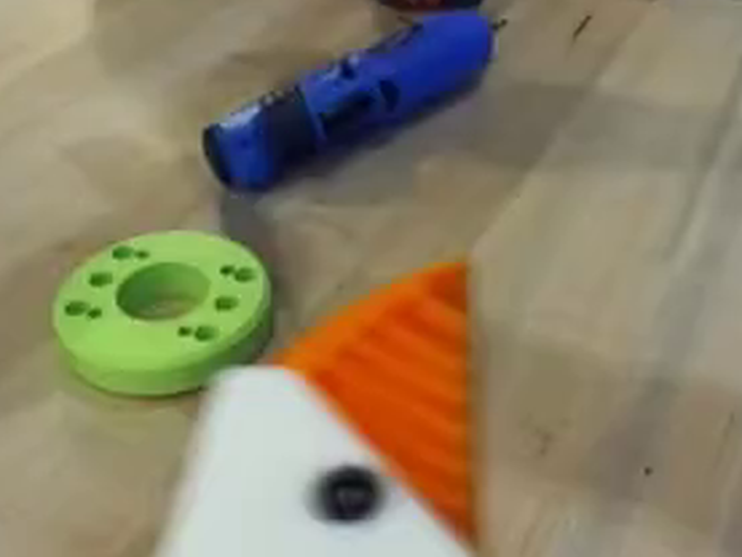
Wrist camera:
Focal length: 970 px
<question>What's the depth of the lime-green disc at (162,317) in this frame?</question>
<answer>It's 42.2cm away.</answer>
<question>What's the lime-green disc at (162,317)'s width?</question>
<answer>Roughly 8.8cm.</answer>
